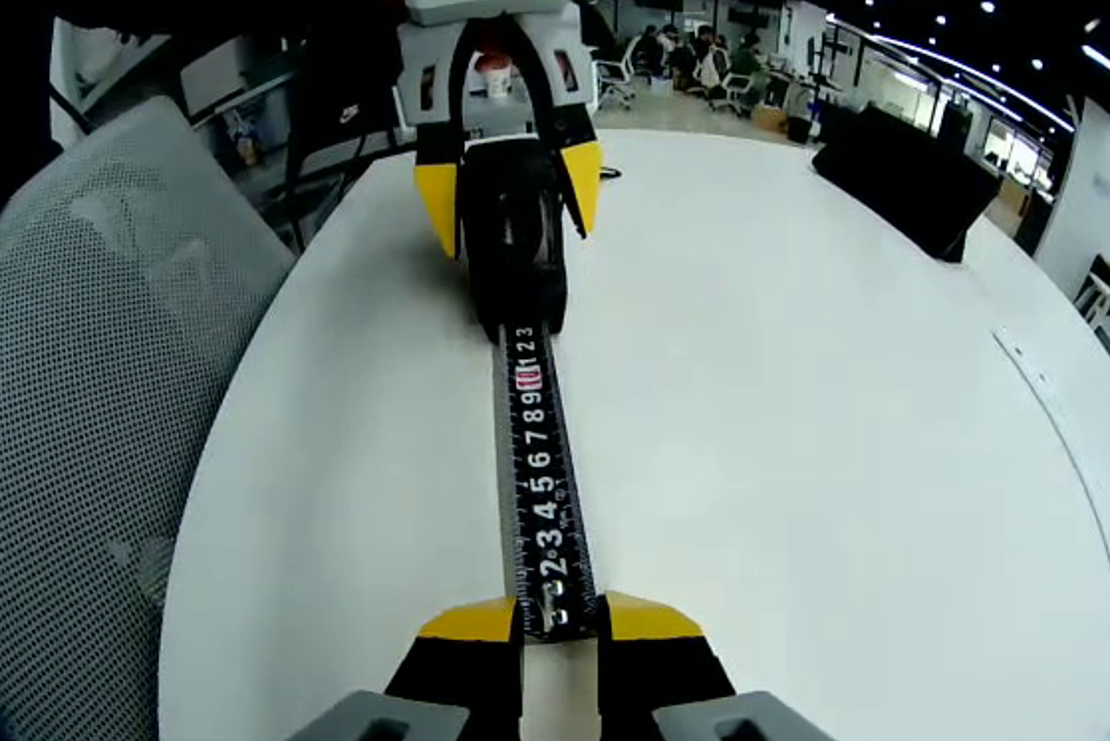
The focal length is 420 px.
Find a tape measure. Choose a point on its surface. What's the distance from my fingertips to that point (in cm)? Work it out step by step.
Where the fingertips would meet: at (560, 592), depth ≈ 12.5 cm
Tape measure: at (547, 547), depth ≈ 12.5 cm
Forward = object depth - fingertip depth = 12.5 - 12.5 = 0.0 cm
Right of the fingertips ≈ -0.4 cm
Down from the fingertips ≈ -1.6 cm
Distance = √(forward² + right² + down²) = √(0.0² + (-0.4)² + (-1.6)²) = 1.6 cm
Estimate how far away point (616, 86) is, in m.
3.280
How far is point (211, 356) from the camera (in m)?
0.209
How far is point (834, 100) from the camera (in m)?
2.786
